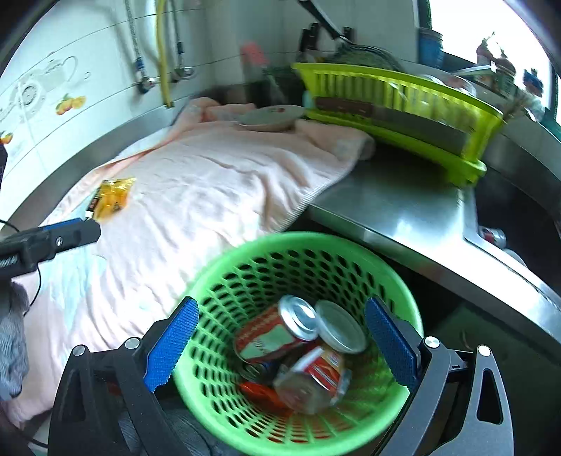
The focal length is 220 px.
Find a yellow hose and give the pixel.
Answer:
(161, 53)

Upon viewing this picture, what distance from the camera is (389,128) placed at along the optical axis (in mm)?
317

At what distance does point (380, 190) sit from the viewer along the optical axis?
0.295 meters

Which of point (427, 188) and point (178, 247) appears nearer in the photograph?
point (178, 247)

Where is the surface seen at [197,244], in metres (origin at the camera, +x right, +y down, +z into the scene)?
(-0.097, 0.006, 0.243)

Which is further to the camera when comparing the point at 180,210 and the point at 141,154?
the point at 141,154

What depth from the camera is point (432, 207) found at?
0.263 m

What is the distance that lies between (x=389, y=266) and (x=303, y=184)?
0.523 ft

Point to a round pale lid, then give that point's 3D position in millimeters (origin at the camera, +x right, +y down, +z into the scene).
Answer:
(340,332), at (87, 133, 281)

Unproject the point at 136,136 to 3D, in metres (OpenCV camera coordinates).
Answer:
(-0.428, -0.305, 0.488)

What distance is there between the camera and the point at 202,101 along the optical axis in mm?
578

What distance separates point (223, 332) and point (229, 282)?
0.081 metres

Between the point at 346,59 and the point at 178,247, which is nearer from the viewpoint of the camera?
the point at 178,247

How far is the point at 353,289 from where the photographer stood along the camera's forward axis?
293 millimetres

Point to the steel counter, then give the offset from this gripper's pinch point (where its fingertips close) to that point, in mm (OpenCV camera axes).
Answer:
(393, 210), offset (152, -74, 133)

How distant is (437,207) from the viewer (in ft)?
0.864

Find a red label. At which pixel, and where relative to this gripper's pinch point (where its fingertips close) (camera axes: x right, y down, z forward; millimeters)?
(312,379), offset (33, 111, 61)

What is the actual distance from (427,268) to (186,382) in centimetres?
29.2

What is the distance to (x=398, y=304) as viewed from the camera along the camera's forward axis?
21.3cm

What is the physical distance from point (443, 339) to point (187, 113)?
2.787ft

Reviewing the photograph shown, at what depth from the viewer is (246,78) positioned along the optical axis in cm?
54.5

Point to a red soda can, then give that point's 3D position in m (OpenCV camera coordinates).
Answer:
[277,333], at (-0.003, 0.116, 0.247)

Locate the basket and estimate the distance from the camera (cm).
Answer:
[245,291], 31.0 cm
